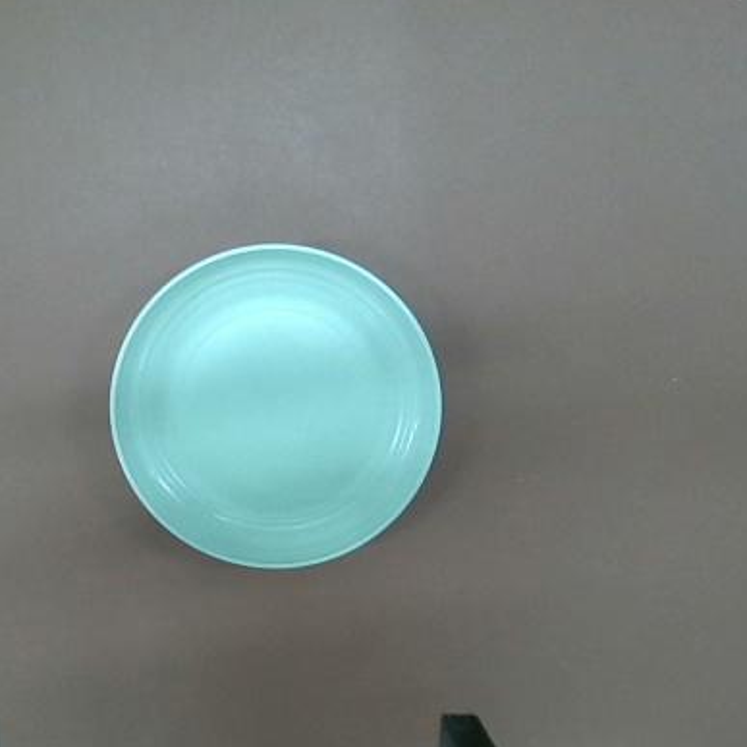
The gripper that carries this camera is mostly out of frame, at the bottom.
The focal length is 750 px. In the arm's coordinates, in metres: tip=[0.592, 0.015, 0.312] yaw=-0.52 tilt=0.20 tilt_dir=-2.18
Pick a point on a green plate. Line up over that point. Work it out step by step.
Green plate: pixel (276, 402)
Where the gripper would land: (259, 403)
Error right in the picture ~ 0.010 m
Error up in the picture ~ 0.001 m
Picture right, in the arm's axes = (cos(yaw), sin(yaw)) = (cos(-0.52), sin(-0.52)) = (0.868, -0.497)
Picture up, in the arm's axes = (-sin(yaw), cos(yaw)) = (0.497, 0.868)
Move = error right * picture right + error up * picture up = 0.010 * (0.868, -0.497) + 0.001 * (0.497, 0.868) = (0.009, -0.004) m
Goal = tip + move = (0.592, 0.015) + (0.009, -0.004) = (0.601, 0.011) m
Length of the move = sqrt(0.009**2 + (-0.004)**2) = 0.010 m
Lined up before the move (within 0.02 m)? 0.010 < 0.02, so yes
